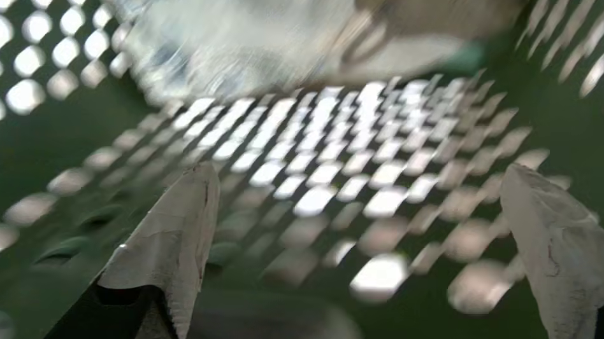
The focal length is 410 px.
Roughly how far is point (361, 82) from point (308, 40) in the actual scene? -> about 5.9 cm
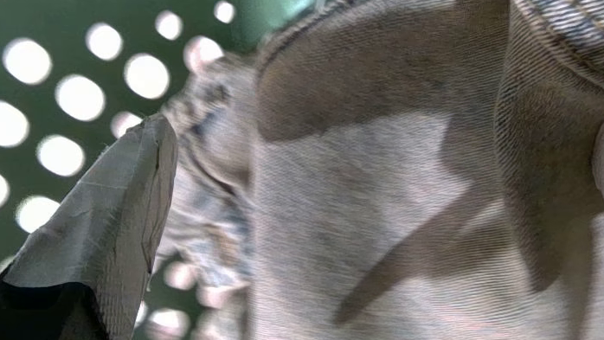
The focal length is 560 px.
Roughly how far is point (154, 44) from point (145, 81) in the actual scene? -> about 1.7 cm
